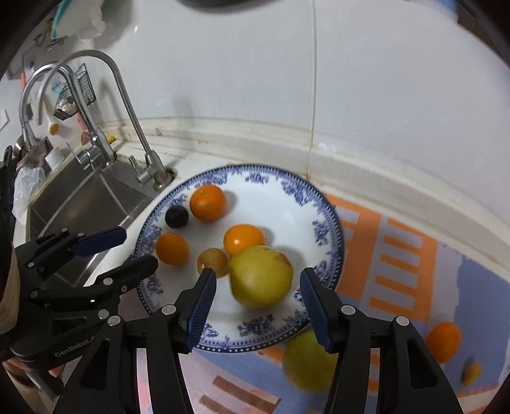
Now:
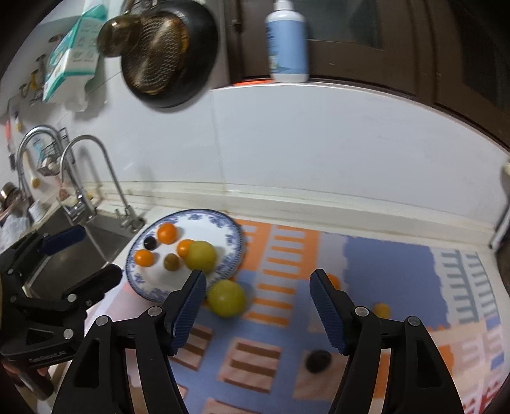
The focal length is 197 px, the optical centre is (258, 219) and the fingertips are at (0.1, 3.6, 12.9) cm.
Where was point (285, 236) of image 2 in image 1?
[397, 240]
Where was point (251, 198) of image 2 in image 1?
[354, 165]
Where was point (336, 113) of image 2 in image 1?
out of view
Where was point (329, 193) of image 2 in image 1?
[457, 190]
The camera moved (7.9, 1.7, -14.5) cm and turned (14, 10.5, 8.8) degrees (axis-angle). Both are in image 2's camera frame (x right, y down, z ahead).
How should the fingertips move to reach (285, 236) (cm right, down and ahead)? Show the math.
Same point in image 1: (397, 240)
Lens distortion: too large to triangulate
Depth ≈ 33.7 cm
Right of the camera = (x − centre x) × depth / focal length = (285 − 258) × 33.7 / 197 = 4.6 cm
Down from the camera = (y − centre y) × depth / focal length = (236 − 219) × 33.7 / 197 = 2.9 cm
From the fingertips = (right, down, depth) − fingertips = (4.6, 2.9, 33.7) − (0.1, 3.6, 12.9) = (4.5, -0.7, 20.8) cm
Is that point where the fingertips would close? no
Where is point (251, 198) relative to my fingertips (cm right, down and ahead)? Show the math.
Same point in image 1: (354, 165)
Lens distortion: too large to triangulate
Depth ≈ 37.3 cm
Right of the camera = (x − centre x) × depth / focal length = (251 − 258) × 37.3 / 197 = -1.3 cm
Down from the camera = (y − centre y) × depth / focal length = (198 − 219) × 37.3 / 197 = -4.0 cm
From the fingertips = (right, down, depth) − fingertips = (-1.3, -4.0, 37.3) − (0.1, 3.6, 12.9) = (-1.4, -7.6, 24.4) cm
Is that point where the fingertips would close? no
